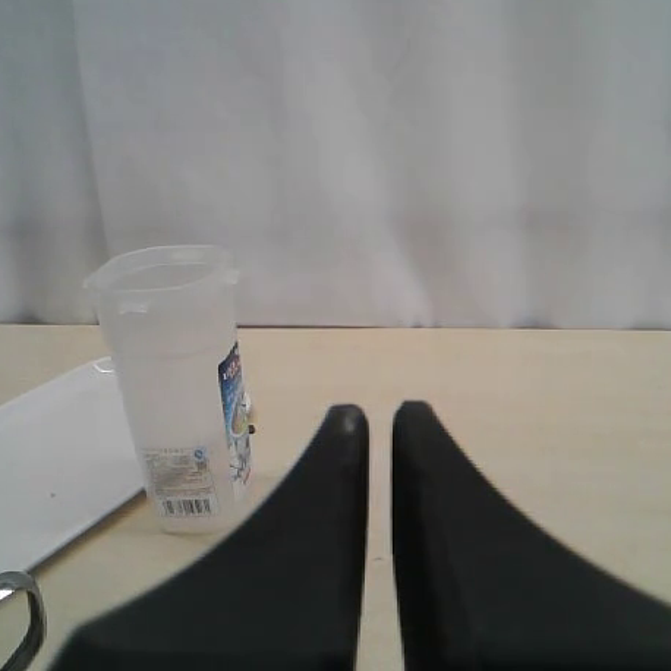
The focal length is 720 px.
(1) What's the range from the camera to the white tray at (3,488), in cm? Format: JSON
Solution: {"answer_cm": 51.2}
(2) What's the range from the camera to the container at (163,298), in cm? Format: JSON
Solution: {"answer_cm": 38.0}
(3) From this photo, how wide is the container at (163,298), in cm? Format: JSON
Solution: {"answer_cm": 6.8}
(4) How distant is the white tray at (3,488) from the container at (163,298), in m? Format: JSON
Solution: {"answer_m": 0.239}
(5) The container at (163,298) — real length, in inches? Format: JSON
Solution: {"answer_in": 6.9}
